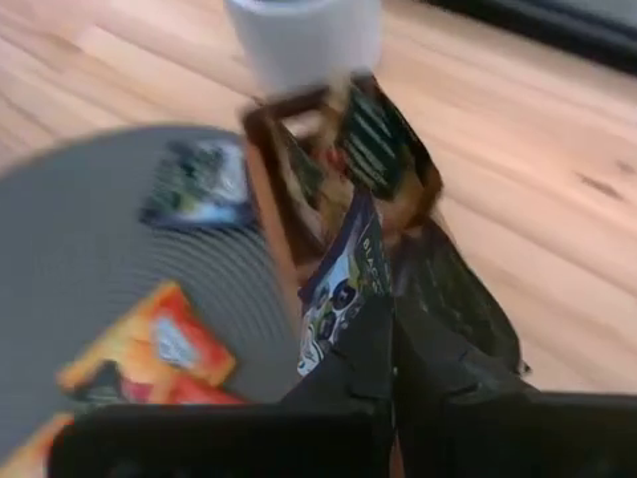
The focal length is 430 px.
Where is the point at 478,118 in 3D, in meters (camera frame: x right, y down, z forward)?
(0.100, -0.075, 0.262)

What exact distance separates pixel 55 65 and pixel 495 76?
0.327 meters

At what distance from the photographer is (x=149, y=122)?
30.5 cm

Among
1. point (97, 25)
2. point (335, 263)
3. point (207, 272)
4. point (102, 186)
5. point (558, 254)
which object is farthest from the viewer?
point (97, 25)

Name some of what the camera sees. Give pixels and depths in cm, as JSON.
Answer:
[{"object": "dark blue sachet", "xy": [340, 295], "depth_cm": 13.6}]

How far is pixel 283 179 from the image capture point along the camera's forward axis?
20.8cm

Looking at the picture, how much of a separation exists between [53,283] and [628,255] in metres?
0.326

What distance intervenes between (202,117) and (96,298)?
13.4cm

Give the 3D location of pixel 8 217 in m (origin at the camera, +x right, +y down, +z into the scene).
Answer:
(-0.201, -0.014, 0.292)

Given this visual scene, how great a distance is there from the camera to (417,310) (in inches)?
3.70

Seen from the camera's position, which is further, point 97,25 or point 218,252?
point 97,25

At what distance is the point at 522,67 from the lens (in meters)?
0.272

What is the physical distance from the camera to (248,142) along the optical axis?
0.724 ft

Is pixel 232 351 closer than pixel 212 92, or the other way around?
pixel 232 351

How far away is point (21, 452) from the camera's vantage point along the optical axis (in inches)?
8.86

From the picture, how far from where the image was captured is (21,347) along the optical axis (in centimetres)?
25.3

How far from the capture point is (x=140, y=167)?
0.950ft

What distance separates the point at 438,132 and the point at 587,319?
5.33 inches
